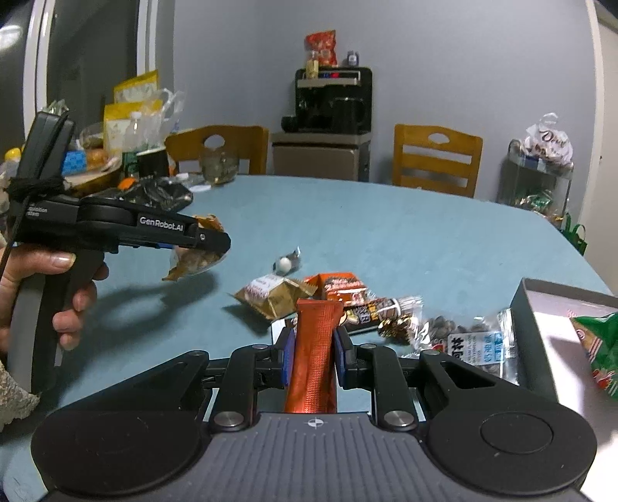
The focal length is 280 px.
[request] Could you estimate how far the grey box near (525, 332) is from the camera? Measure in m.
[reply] 0.191 meters
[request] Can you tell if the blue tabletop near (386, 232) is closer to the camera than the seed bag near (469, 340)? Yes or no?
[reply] no
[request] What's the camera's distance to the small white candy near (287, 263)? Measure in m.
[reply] 0.312 meters
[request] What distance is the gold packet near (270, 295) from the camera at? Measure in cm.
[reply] 24.1 centimeters
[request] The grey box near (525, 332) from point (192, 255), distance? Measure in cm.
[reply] 29.4 centimeters
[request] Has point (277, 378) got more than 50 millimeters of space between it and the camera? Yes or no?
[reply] yes
